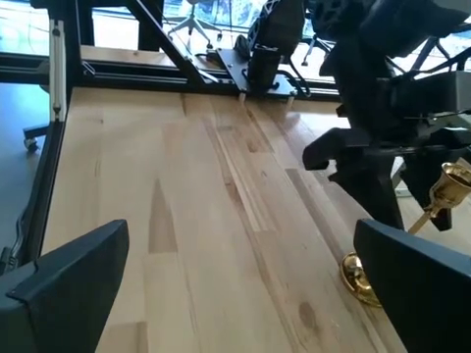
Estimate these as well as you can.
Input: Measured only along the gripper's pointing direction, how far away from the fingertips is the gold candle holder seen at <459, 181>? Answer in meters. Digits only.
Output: 0.142
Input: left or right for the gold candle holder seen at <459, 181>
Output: right
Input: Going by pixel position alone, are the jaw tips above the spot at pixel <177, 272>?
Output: yes
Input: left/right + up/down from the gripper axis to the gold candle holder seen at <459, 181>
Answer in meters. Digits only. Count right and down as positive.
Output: [0.185, 0.038]
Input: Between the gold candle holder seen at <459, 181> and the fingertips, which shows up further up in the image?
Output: the gold candle holder seen at <459, 181>
